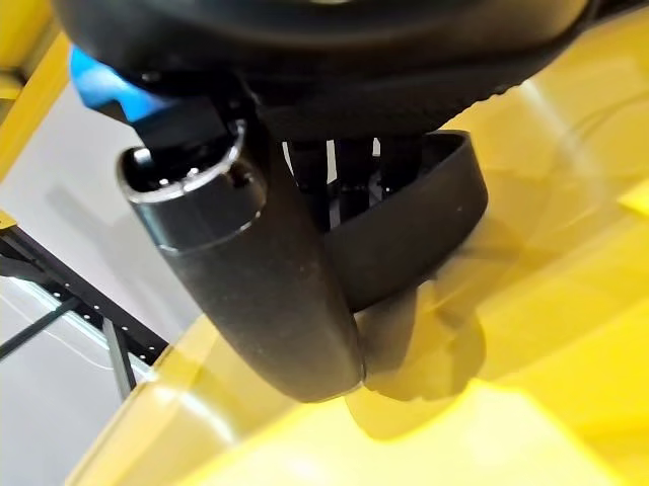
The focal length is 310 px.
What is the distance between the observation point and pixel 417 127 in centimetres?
7.5

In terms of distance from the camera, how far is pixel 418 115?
0.069 metres

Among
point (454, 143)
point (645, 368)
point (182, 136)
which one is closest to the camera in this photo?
point (182, 136)

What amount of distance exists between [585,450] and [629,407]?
0.046 ft

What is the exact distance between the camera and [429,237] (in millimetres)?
90

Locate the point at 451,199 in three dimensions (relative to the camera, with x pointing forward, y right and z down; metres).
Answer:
(0.091, 0.038, -0.016)

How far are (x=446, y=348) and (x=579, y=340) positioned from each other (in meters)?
0.039

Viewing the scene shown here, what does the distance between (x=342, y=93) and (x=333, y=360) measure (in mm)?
59

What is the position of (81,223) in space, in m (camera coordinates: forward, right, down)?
(0.711, -0.561, -0.069)

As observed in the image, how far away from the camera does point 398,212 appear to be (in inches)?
3.36

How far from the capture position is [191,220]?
0.051 meters

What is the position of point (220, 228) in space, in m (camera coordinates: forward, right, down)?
(0.051, -0.017, -0.004)

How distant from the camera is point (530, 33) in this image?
0.168ft

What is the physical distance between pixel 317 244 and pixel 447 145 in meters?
0.086

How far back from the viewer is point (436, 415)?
0.098 m

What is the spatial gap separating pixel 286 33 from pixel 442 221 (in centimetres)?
6.5

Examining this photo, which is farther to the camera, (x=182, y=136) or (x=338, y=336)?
(x=338, y=336)

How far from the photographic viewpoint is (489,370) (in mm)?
97

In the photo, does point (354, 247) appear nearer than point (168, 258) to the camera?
No

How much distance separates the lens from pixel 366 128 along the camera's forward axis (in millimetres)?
73

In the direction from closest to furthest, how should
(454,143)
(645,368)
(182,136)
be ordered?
(182,136), (645,368), (454,143)

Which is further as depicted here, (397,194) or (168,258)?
(397,194)

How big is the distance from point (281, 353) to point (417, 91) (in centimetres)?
6.2
